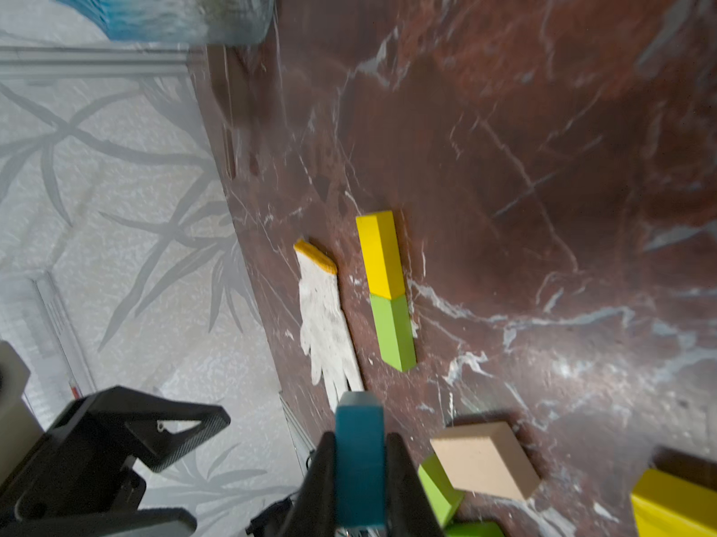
- What's the physical length of the light-green block near (x=391, y=317)?
1. 1.2 centimetres
2. 2.4 centimetres
3. 4.8 centimetres
4. 0.6 centimetres
- 3
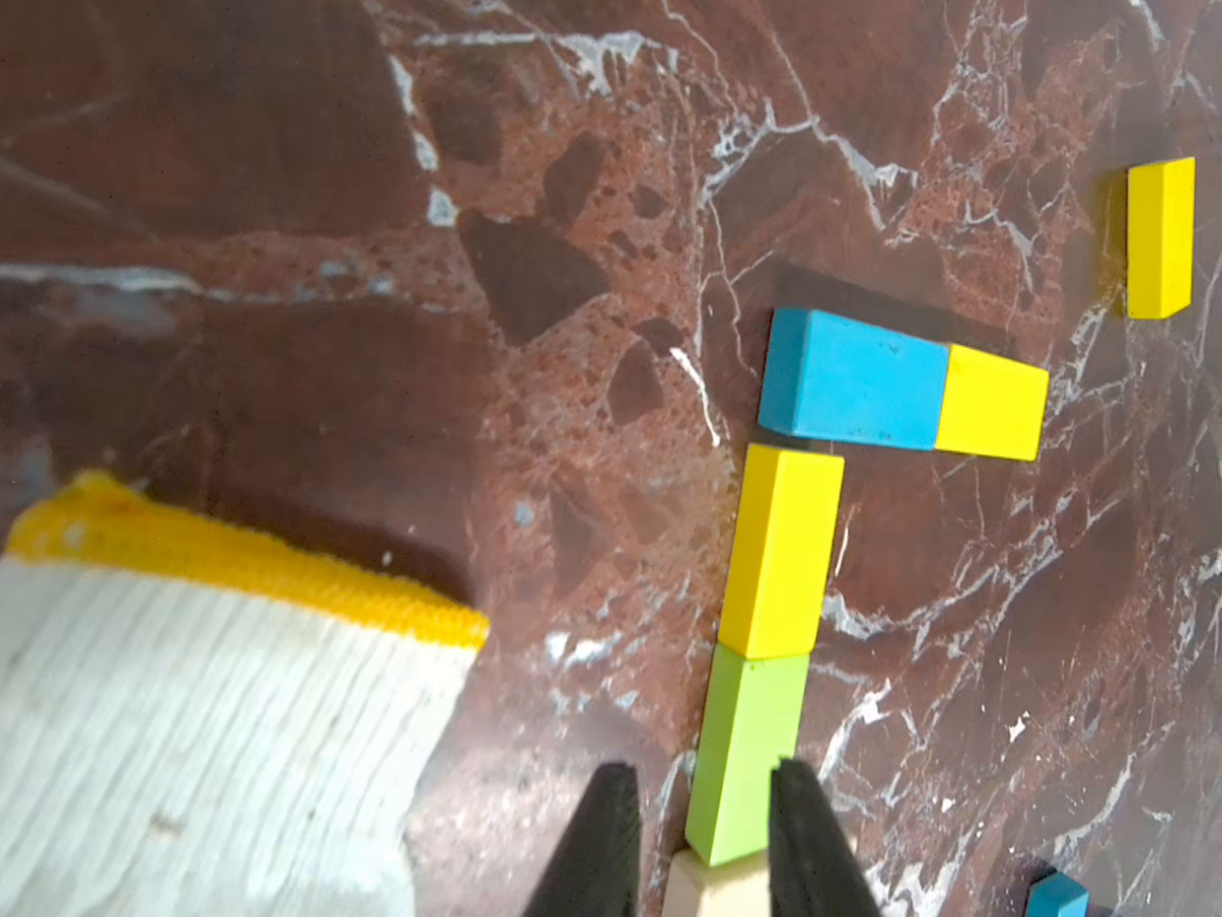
- What's the physical length of the yellow block near (x=786, y=512)?
1. 7.9 centimetres
2. 12.5 centimetres
3. 5.0 centimetres
- 3
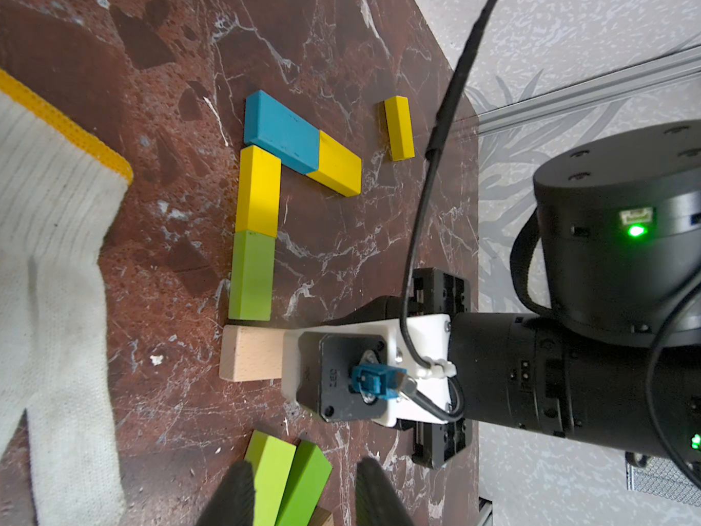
- What's the physical length of the blue block near (x=278, y=129)?
1. 11.8 centimetres
2. 6.3 centimetres
- 2
